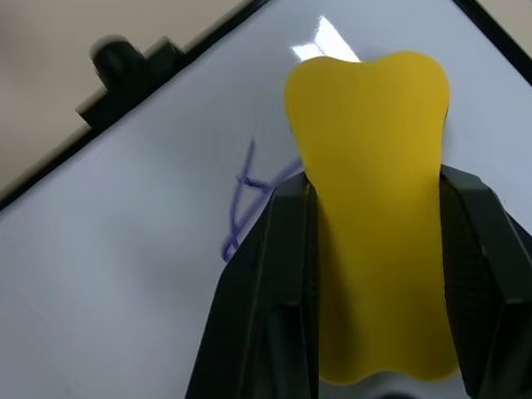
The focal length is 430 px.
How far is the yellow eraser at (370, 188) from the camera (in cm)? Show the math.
Physical span ≈ 6.6 cm
Edge pixels: (366, 62), (377, 372)
Apparent span = √((377 - 366)² + (372 - 62)²) = 310 px
Distance from the camera = focal length · physical span / apparent span = 430 · 6.6 / 310 = 9.2 cm
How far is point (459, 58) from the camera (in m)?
0.115
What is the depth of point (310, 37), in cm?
12.1
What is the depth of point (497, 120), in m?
0.112
